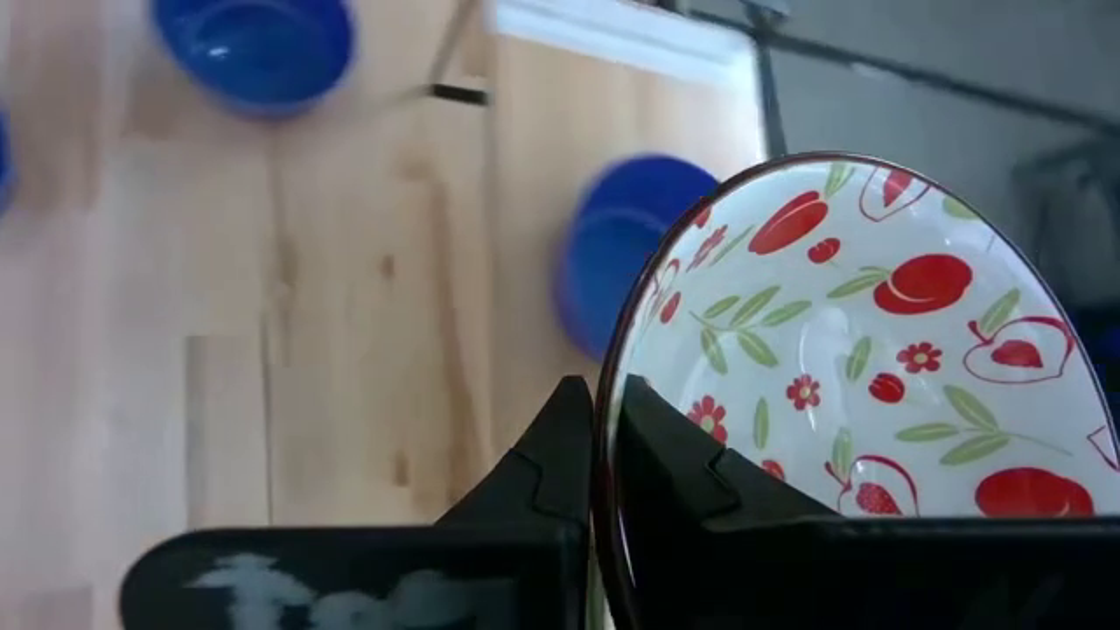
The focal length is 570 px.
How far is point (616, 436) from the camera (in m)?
0.09
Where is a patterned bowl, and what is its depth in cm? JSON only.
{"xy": [840, 352], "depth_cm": 15.1}
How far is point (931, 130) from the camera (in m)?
2.33
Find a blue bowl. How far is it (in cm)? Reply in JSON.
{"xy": [622, 247], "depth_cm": 32.6}
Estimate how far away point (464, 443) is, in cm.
42.2
